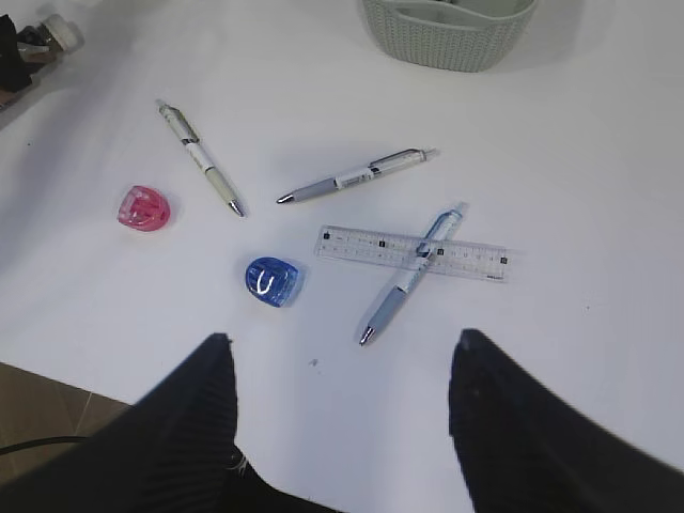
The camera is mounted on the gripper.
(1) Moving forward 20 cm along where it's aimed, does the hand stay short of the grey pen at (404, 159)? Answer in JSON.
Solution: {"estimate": true}
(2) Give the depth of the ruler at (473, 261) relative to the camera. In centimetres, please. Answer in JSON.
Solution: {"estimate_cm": 43.4}
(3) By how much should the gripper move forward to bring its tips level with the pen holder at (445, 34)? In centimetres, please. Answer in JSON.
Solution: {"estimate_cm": 36.1}
